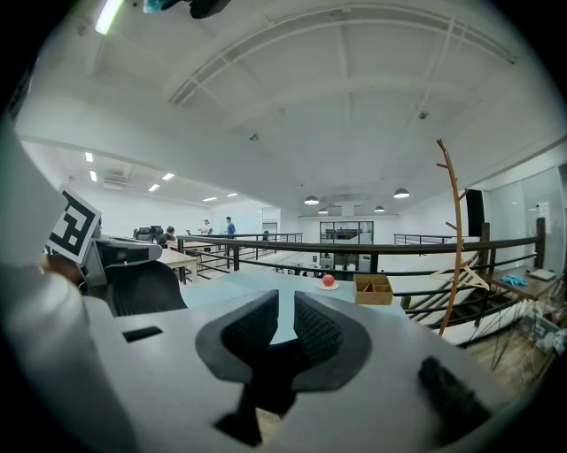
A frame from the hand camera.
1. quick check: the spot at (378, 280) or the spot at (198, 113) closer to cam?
the spot at (378, 280)
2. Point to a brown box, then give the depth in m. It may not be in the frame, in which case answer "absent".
(372, 289), 0.61m
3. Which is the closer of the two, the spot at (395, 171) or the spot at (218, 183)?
the spot at (218, 183)
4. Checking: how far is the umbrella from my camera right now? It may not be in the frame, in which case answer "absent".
absent
